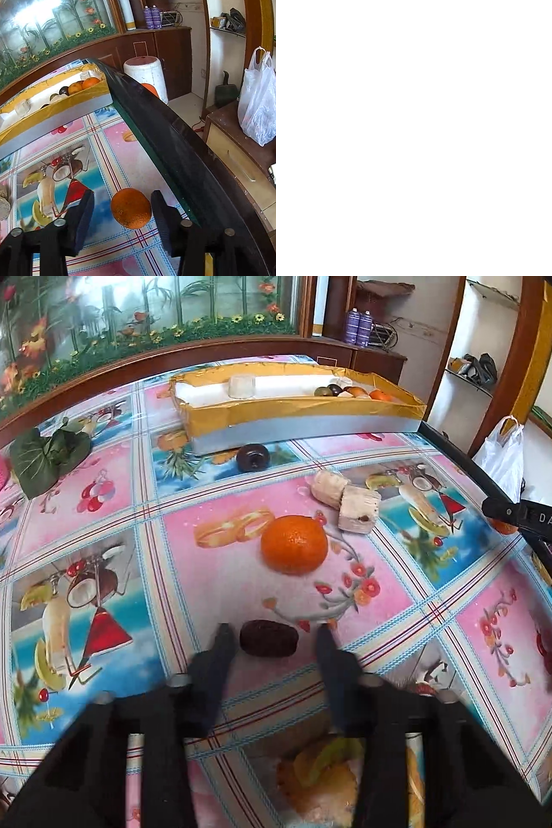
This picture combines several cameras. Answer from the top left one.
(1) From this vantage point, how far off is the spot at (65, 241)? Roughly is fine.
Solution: approximately 2 in
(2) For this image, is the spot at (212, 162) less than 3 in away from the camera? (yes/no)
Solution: no
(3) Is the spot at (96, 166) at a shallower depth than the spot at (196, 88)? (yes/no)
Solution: yes
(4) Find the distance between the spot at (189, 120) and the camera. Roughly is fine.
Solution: approximately 49 in
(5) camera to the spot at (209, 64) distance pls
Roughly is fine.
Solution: approximately 36 in
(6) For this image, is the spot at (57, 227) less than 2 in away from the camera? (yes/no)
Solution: no
